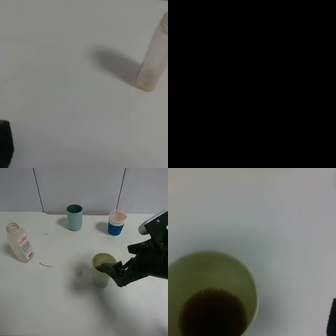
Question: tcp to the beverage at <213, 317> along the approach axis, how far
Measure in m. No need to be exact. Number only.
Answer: 0.10

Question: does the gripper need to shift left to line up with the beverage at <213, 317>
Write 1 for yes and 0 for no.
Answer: 1

